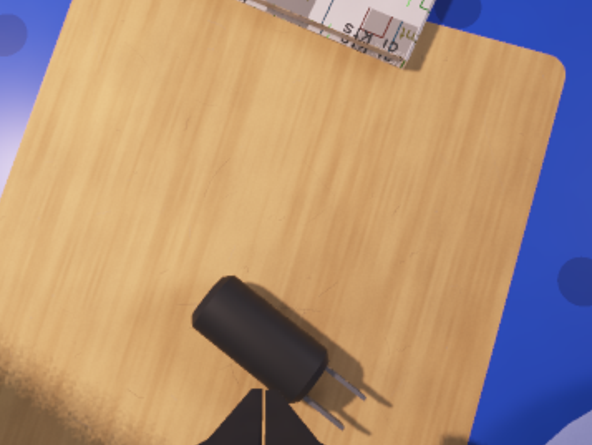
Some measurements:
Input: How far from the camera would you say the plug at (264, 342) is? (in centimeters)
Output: 17.8 centimeters
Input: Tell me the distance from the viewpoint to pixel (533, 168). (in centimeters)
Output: 21.4 centimeters
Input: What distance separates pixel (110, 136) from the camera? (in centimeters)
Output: 21.1 centimeters
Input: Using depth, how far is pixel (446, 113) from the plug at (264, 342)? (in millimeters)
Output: 116 millimeters
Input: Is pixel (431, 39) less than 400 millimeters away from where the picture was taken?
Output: yep
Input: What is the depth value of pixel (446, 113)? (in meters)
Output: 0.216 meters
